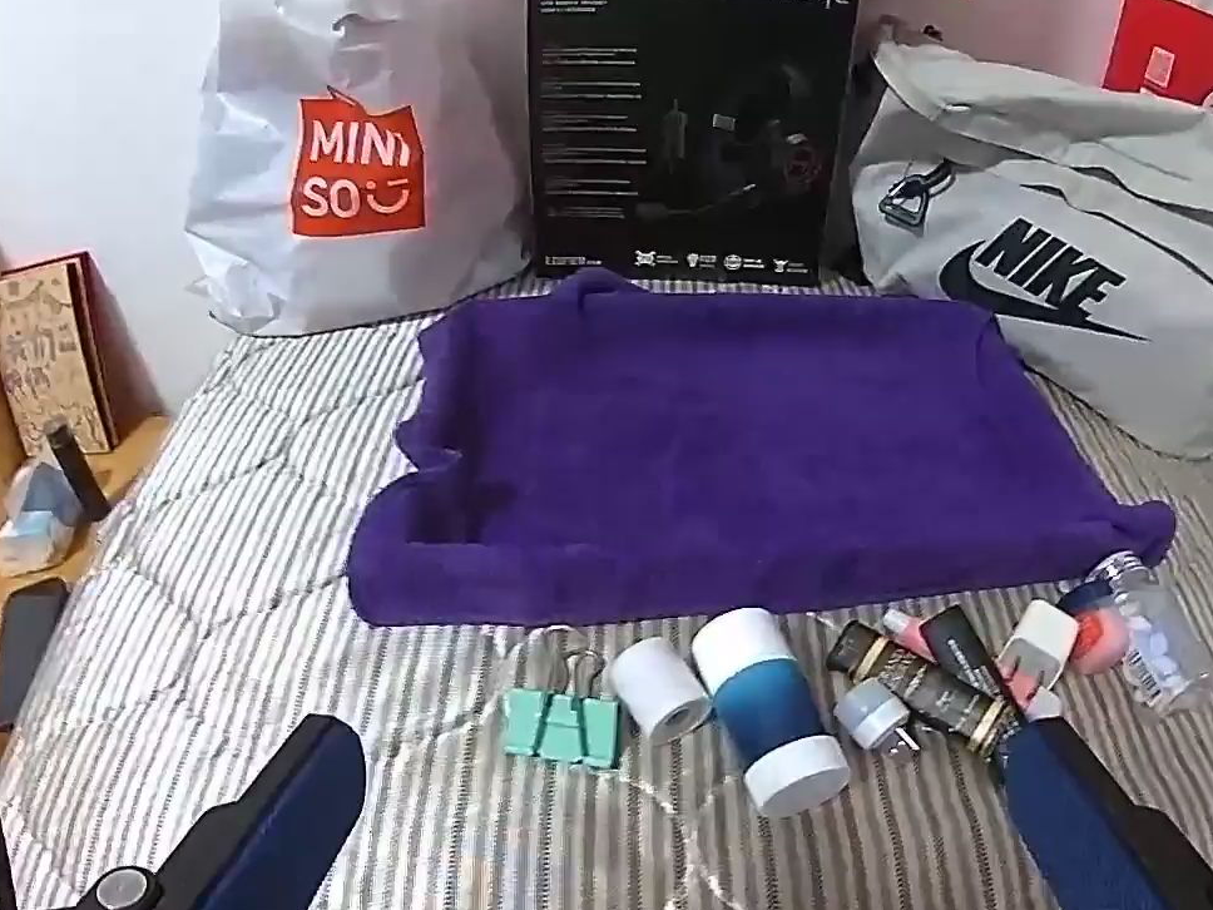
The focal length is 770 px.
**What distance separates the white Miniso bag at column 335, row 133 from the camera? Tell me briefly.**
The white Miniso bag at column 335, row 133 sits about 37.3cm away.

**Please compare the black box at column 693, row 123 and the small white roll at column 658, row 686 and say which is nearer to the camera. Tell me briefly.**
The small white roll is nearer.

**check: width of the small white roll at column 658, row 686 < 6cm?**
Yes

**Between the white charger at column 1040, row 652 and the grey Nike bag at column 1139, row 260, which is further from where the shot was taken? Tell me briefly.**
The grey Nike bag, by depth.

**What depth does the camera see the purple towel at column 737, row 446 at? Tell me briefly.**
About 40.2cm.

